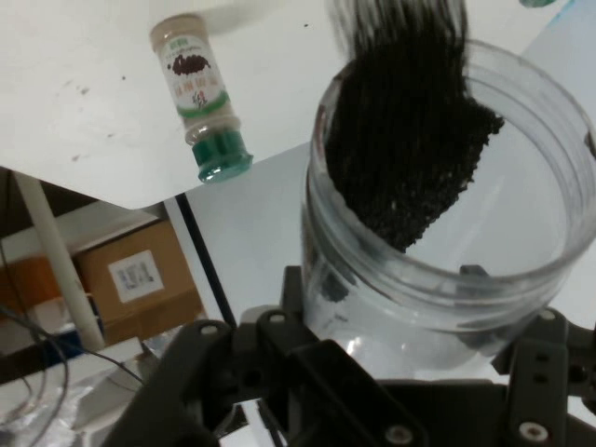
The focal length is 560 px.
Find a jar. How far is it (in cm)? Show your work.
Location: (179, 37)
Endpoints: (176, 106), (224, 88)
Apparent size = sqrt((224 - 176)^2 + (106 - 88)^2) = 51 px
Actual size ≈ 3.3 cm
Distance from the camera = focal length * actual size / apparent size = 560 * 3.3 / 51 = 36.2 cm
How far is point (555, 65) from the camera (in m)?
0.87
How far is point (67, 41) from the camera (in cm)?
34.3
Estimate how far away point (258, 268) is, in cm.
99.0
